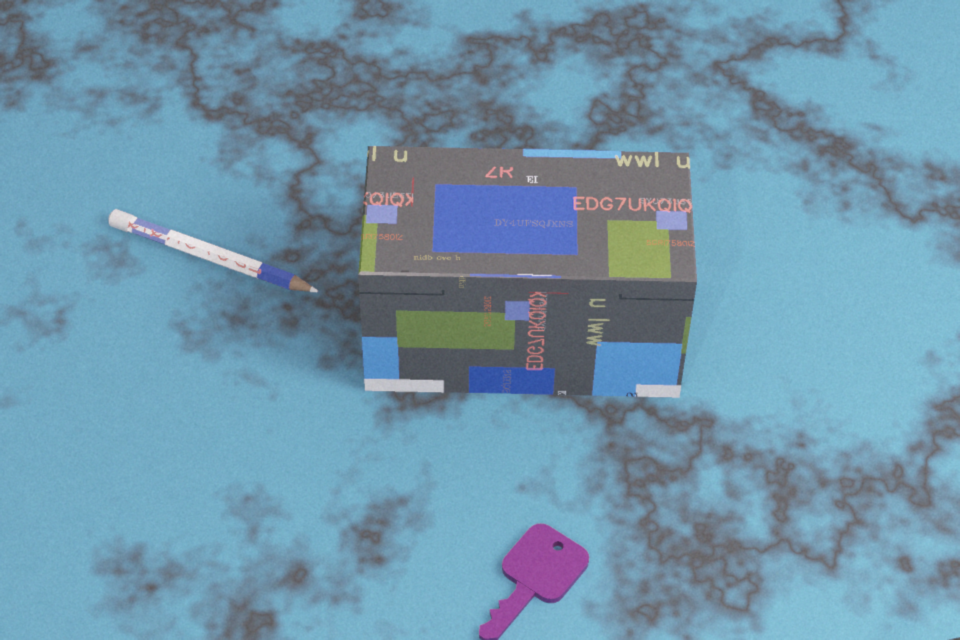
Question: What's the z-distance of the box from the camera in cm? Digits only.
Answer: 69.4

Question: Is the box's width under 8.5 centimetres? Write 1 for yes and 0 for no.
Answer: 0

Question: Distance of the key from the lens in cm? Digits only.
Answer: 69.6

